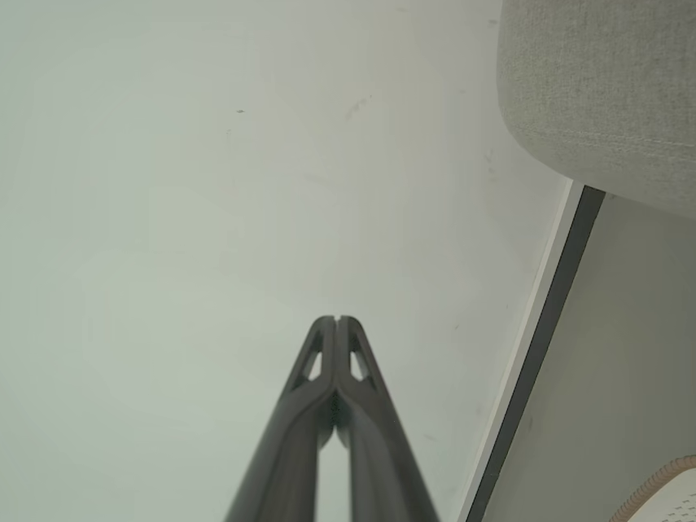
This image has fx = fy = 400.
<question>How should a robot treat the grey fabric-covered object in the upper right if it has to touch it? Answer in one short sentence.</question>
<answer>Press on it gently and avoid snagging the fabric with the gripper tips.</answer>
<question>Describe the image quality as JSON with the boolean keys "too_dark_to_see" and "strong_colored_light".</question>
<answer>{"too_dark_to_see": false, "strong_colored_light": false}</answer>
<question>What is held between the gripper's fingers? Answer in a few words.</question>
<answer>Nothing, the gripper is empty.</answer>
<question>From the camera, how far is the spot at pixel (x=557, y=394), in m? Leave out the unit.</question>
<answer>0.734</answer>
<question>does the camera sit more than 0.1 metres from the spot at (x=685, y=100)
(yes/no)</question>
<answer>Yes</answer>
